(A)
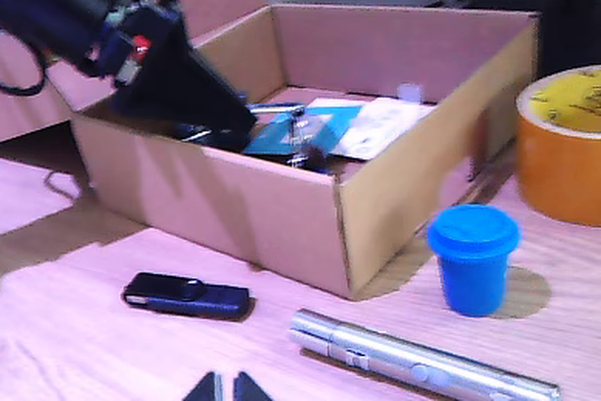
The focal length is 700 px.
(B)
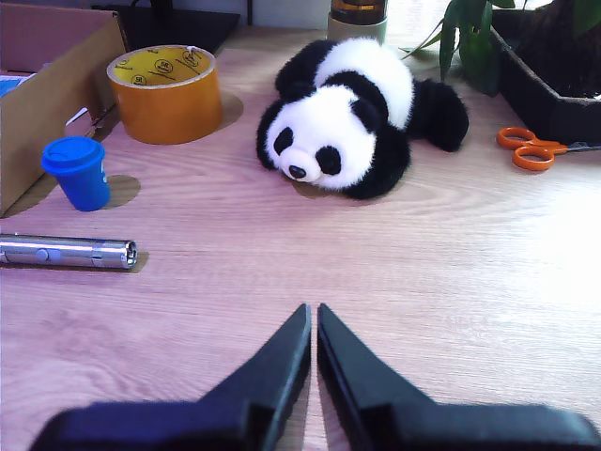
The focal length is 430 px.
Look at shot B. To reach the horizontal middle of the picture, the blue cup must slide right.
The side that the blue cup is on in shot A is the right.
